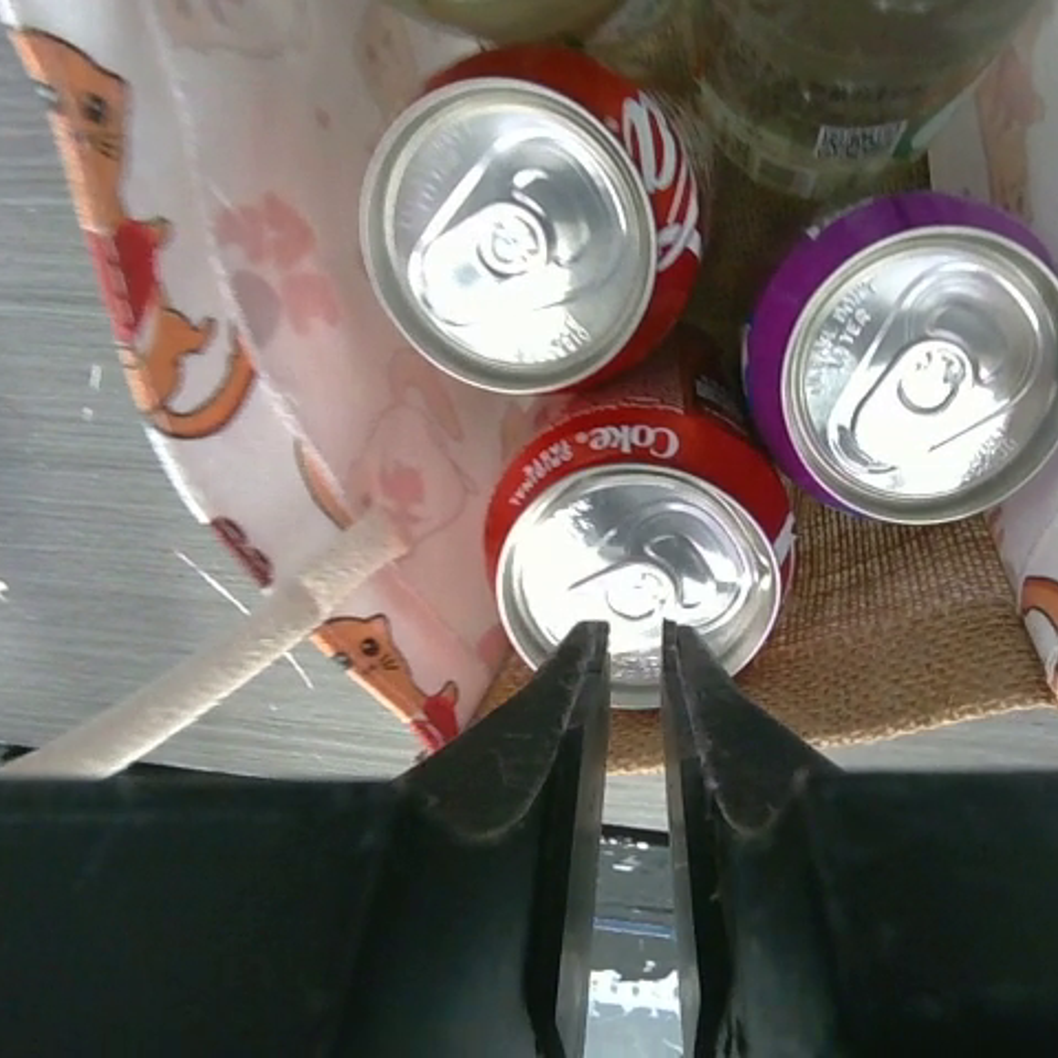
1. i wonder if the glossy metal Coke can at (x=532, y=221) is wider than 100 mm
No.
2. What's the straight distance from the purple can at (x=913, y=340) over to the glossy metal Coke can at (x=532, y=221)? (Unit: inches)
2.8 in.
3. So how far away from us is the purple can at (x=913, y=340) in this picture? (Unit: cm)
15.7 cm.
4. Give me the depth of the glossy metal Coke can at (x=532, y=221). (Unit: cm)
14.9 cm.
